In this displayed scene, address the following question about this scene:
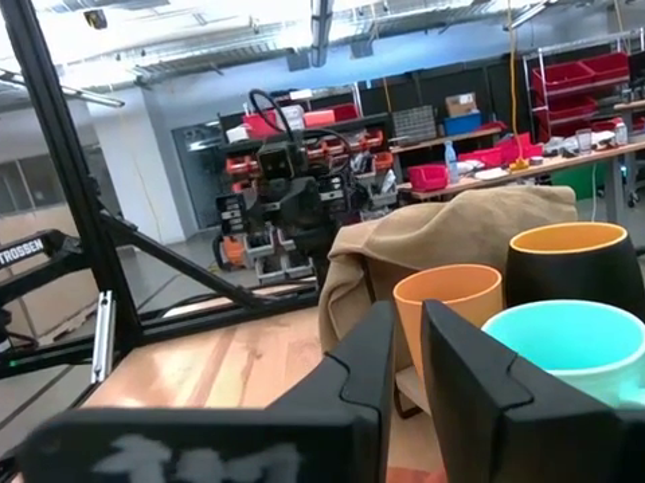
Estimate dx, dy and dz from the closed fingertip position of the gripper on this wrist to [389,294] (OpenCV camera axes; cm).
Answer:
(3.8, 2.8, 27.1)

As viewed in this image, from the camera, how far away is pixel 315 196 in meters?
0.581

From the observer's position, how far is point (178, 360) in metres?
0.670

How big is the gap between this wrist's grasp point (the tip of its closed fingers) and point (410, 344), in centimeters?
22.0

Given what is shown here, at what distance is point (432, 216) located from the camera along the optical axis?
37.0cm

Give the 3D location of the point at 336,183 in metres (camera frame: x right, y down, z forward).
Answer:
(0.021, -0.080, 0.597)

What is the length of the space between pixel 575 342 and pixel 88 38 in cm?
477.5

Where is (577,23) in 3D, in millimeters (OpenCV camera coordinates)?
(2781, -2391, 4443)

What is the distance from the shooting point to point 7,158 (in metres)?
4.718

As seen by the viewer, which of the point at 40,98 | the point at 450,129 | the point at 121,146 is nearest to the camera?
the point at 40,98

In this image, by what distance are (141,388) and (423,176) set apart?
1.871m

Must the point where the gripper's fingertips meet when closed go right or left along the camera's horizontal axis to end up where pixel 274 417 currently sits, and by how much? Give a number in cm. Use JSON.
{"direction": "left", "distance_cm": 2.5}

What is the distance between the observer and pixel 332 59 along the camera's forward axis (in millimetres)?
4883

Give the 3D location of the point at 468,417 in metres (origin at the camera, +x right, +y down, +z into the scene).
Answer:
(0.024, 0.029, 0.068)

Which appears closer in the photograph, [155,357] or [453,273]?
[453,273]

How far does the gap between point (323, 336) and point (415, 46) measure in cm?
497.7

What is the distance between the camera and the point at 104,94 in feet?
16.901

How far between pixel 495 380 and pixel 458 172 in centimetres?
241.7

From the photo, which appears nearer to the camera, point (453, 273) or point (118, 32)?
point (453, 273)

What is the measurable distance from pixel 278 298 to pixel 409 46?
4.692 m

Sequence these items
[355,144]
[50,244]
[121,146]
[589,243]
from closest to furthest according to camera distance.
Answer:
[589,243] → [50,244] → [355,144] → [121,146]

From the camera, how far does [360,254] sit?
1.221 ft

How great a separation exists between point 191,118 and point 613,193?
441.6cm

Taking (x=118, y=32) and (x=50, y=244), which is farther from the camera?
(x=118, y=32)

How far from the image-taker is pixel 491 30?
14.996 ft

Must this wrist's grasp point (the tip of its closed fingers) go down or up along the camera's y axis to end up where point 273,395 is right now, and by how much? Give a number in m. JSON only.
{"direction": "down", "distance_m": 0.157}

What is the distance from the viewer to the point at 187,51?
450.3 cm
